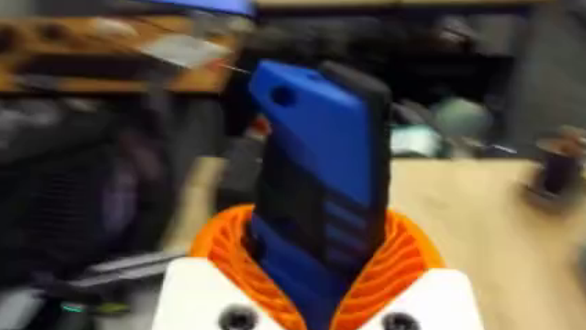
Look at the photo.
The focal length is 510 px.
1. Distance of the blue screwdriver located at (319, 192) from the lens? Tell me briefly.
It's 155 mm away.
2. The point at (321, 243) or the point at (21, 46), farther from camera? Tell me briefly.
I think the point at (21, 46).
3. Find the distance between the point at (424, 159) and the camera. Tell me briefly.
Maybe 1022 mm.
